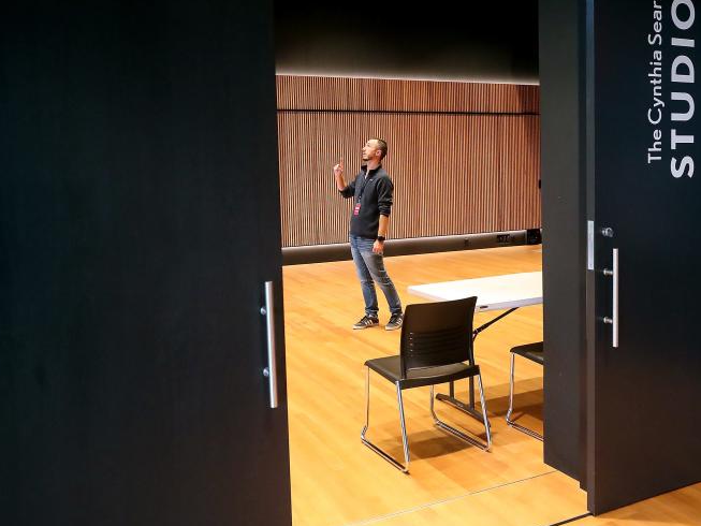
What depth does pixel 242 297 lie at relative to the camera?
2222mm

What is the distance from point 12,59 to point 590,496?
9.54 ft

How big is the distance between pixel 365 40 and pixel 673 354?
25.9ft

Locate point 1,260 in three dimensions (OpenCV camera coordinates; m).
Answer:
(-1.00, -0.01, 1.85)

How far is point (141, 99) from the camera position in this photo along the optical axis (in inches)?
78.5

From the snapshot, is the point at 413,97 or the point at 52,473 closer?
the point at 52,473

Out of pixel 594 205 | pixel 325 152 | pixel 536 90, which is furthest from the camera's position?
pixel 536 90

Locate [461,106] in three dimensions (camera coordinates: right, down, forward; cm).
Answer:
(190, -270, 1149)

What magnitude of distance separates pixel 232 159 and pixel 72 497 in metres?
1.16

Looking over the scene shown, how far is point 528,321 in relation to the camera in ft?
22.4

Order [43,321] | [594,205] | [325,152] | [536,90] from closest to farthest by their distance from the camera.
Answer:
1. [43,321]
2. [594,205]
3. [325,152]
4. [536,90]

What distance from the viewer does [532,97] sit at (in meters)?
12.3

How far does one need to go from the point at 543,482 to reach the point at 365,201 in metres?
3.20

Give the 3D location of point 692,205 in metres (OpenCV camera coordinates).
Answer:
(1.61, -0.27, 3.23)

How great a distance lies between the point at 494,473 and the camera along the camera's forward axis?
11.5 feet

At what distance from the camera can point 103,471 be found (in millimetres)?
2046

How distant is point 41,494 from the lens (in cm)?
196

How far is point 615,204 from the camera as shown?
9.79ft

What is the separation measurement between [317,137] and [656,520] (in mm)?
8151

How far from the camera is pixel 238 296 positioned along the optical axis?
222 centimetres

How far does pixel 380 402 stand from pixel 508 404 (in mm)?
844

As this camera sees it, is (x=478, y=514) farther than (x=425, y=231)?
No

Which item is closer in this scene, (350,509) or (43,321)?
(43,321)
